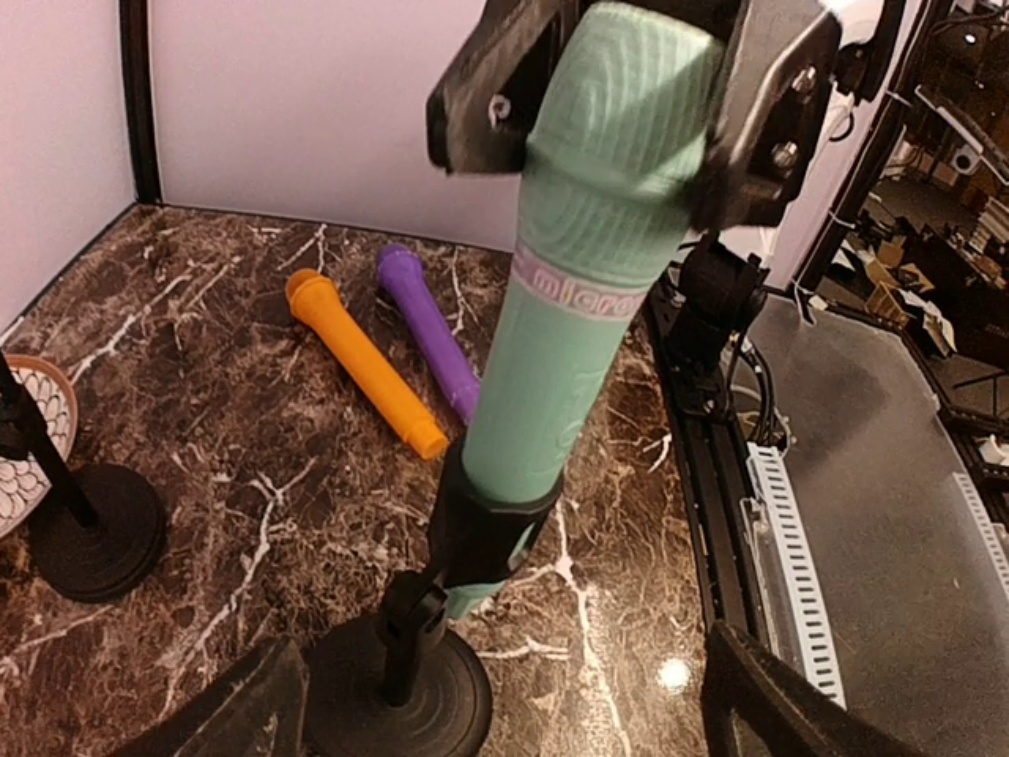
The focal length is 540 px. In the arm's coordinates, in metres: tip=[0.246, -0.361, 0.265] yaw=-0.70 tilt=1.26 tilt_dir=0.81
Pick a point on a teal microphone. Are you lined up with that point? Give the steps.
Teal microphone: at (615, 149)
Spot straight below the gripper: below the picture
Error right in the picture: about 0.009 m
Error up in the picture: about 0.069 m
Picture right, in the arm's axes = (cos(yaw), sin(yaw)) = (cos(-0.70), sin(-0.70)) = (0.765, -0.644)
Picture up, in the arm's axes = (-sin(yaw), cos(yaw)) = (0.644, 0.765)
Move = error right * picture right + error up * picture up = 0.009 * (0.765, -0.644) + 0.069 * (0.644, 0.765) = (0.051, 0.047) m
Goal = tip + move = (0.246, -0.361) + (0.051, 0.047) = (0.297, -0.314) m
Distance to move = sqrt(0.051^2 + 0.047^2) = 0.069 m
Lined up (within 0.02 m)? 0.069 >= 0.02, so no
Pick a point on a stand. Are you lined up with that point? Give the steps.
Stand: at (100, 524)
Spot straight below the gripper: below the picture
Error right in the picture: about -0.244 m
Error up in the picture: about 0.123 m
Picture right, in the arm's axes = (cos(yaw), sin(yaw)) = (cos(-0.70), sin(-0.70)) = (0.765, -0.644)
Picture up, in the arm's axes = (-sin(yaw), cos(yaw)) = (0.644, 0.765)
Move = error right * picture right + error up * picture up = -0.244 * (0.765, -0.644) + 0.123 * (0.644, 0.765) = (-0.107, 0.251) m
Goal = tip + move = (0.246, -0.361) + (-0.107, 0.251) = (0.139, -0.110) m
Distance to move = sqrt((-0.107)^2 + 0.251^2) = 0.273 m
Lined up (within 0.02 m)? 0.273 >= 0.02, so no
